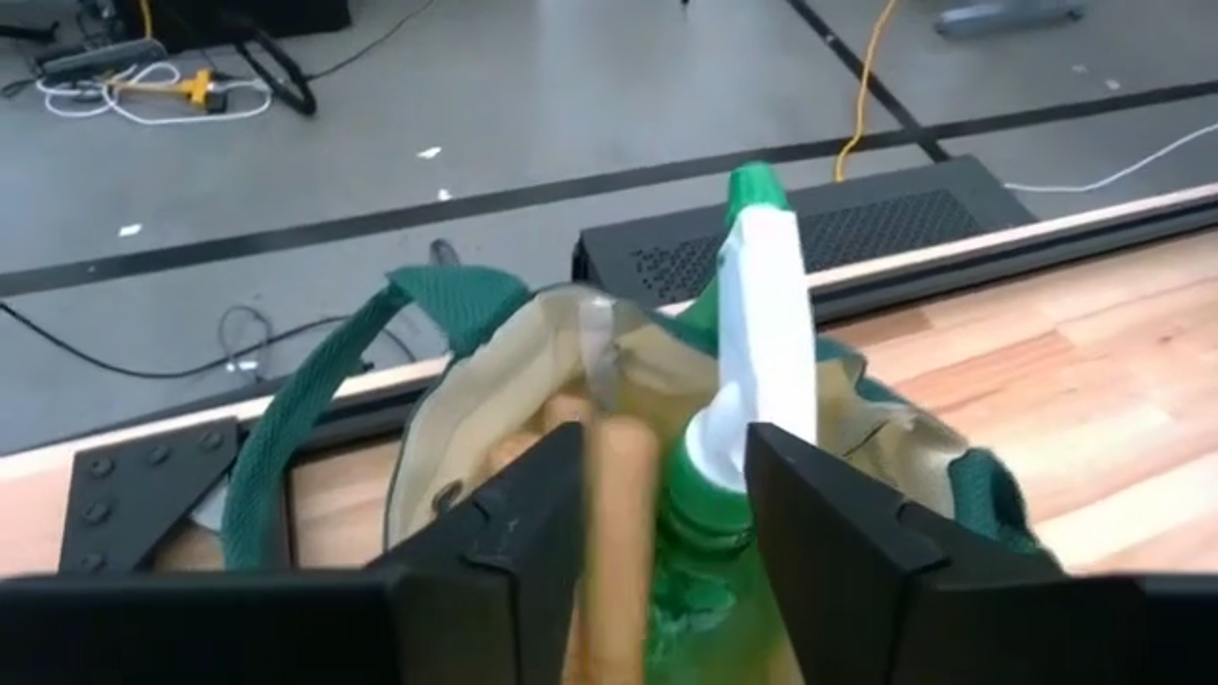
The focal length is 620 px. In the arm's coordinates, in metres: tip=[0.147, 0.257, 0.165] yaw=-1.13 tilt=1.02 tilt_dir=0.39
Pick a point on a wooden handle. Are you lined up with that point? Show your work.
Wooden handle: pixel (617, 543)
Where the gripper would land if lowered vertically: (640, 553)
Offset right in the image ≈ -0.006 m
Offset up in the image ≈ 0.002 m
Image right, in the arm's axes = (cos(yaw), sin(yaw)) = (cos(-1.13), sin(-1.13)) = (0.427, -0.904)
Image up, in the arm's axes = (-sin(yaw), cos(yaw)) = (0.904, 0.427)
Move = offset right × image right + offset up × image up = -0.006 × (0.427, -0.904) + 0.002 × (0.904, 0.427) = (-0.001, 0.006) m
Goal = tip + move = (0.147, 0.257) + (-0.001, 0.006) = (0.146, 0.263) m
Distance to move = √((-0.001)² + 0.006²) = 0.006 m
Lined up (within 0.02 m)? 0.006 < 0.02, so yes
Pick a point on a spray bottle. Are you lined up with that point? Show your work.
Spray bottle: pixel (764, 326)
Where the gripper would land if lowered vertically: (640, 553)
Offset right in the image ≈ 0.025 m
Offset up in the image ≈ 0.039 m
Image right, in the arm's axes = (cos(yaw), sin(yaw)) = (cos(-1.13), sin(-1.13)) = (0.427, -0.904)
Image up, in the arm's axes = (-sin(yaw), cos(yaw)) = (0.904, 0.427)
Move = offset right × image right + offset up × image up = 0.025 × (0.427, -0.904) + 0.039 × (0.904, 0.427) = (0.046, -0.006) m
Goal = tip + move = (0.147, 0.257) + (0.046, -0.006) = (0.193, 0.251) m
Distance to move = √(0.046² + (-0.006)²) = 0.046 m
Lined up (within 0.02 m)? 0.046 ≥ 0.02, so no
